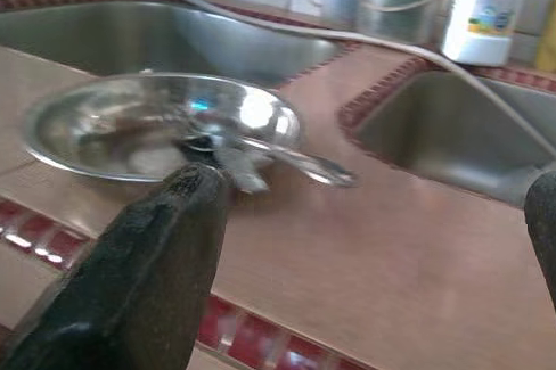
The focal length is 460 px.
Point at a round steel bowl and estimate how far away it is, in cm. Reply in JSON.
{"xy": [115, 129], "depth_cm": 28.5}
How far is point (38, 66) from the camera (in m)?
0.378
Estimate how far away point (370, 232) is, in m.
0.232
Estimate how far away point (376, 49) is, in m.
0.567
